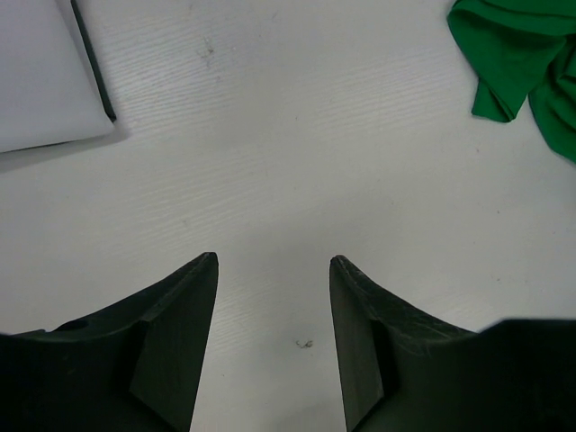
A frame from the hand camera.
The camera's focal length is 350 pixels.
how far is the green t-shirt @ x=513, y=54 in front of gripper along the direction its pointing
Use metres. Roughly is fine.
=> 0.24 m in the pointing direction.
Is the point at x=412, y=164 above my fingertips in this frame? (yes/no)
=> Yes.
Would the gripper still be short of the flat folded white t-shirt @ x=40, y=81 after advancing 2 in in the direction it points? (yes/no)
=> Yes
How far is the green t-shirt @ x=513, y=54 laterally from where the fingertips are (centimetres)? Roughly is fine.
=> Estimate: 22 cm right.
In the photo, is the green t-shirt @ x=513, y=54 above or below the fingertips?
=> In the photo, the green t-shirt @ x=513, y=54 is above the fingertips.
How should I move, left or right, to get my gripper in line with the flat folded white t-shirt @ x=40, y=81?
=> Pretty sure it's left.
